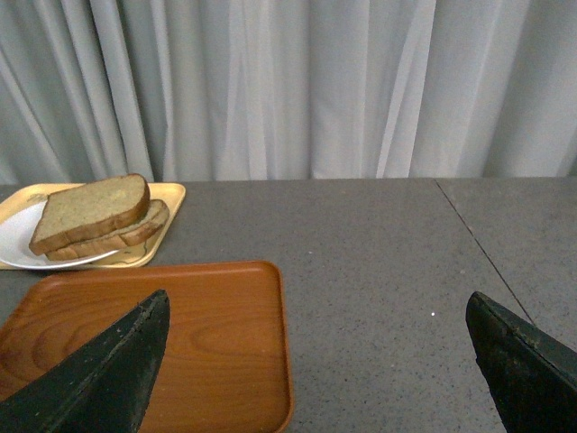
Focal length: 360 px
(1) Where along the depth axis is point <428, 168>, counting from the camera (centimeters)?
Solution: around 66.7 centimetres
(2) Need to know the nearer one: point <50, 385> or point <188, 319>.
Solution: point <50, 385>
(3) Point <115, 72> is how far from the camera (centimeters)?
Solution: around 57.0 centimetres
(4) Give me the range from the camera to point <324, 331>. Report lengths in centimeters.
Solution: around 38.7 centimetres
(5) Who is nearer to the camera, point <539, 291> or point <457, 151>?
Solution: point <539, 291>
